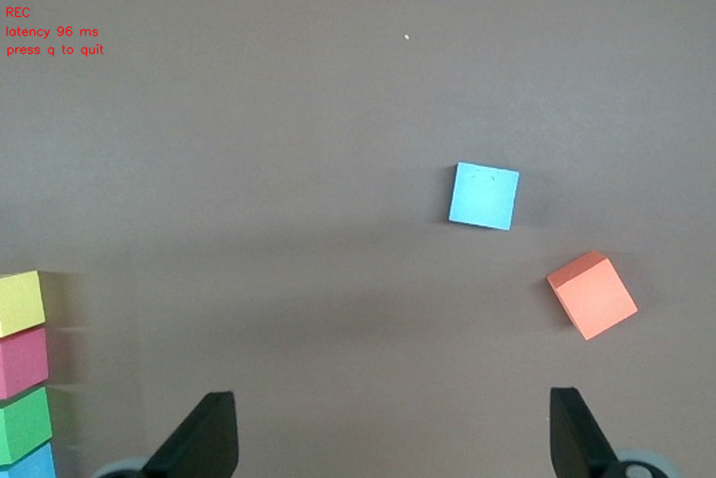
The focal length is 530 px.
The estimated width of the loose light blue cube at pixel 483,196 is 63 millimeters.
